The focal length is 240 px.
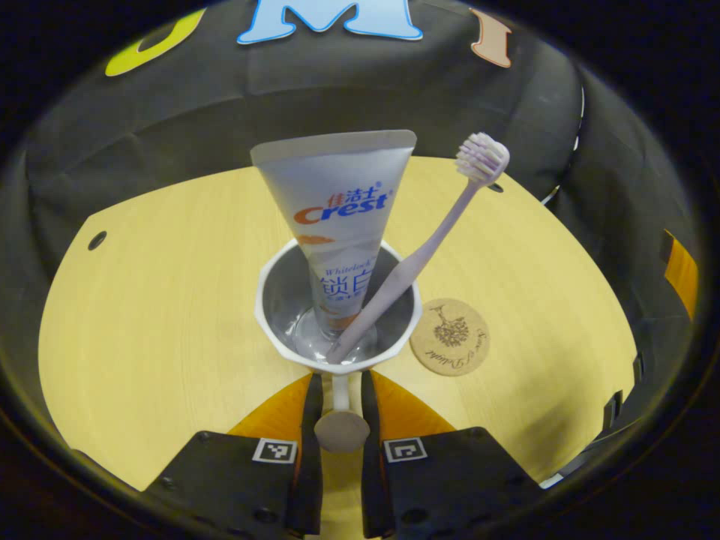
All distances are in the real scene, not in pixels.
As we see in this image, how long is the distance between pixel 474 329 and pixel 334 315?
194 millimetres

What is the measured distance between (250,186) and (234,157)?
0.131 m

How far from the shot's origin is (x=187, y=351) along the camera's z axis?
0.184 metres

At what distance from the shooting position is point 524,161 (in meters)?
0.539

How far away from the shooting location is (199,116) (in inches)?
11.97

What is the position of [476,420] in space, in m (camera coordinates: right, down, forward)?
(0.121, 0.168, 0.174)

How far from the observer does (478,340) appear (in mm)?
235

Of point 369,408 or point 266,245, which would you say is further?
point 266,245

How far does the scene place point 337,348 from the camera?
13.2 cm

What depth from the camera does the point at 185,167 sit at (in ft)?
1.265

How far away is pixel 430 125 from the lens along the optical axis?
1.570ft

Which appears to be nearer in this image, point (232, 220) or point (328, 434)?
point (328, 434)

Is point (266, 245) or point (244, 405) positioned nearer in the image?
point (244, 405)

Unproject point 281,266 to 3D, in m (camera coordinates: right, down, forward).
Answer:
(-0.041, -0.002, 0.122)

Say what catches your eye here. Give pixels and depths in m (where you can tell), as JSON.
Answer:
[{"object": "toothpaste tube", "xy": [341, 210], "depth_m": 0.067}, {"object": "pale purple toothbrush", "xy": [409, 269], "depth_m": 0.109}, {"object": "light wooden desktop", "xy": [161, 315], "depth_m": 0.203}, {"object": "white cup", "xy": [281, 329]}, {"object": "round cork coaster", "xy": [450, 336], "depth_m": 0.237}]

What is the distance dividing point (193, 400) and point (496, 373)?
313 millimetres

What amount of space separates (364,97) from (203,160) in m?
0.386

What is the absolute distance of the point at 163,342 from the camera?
0.183m
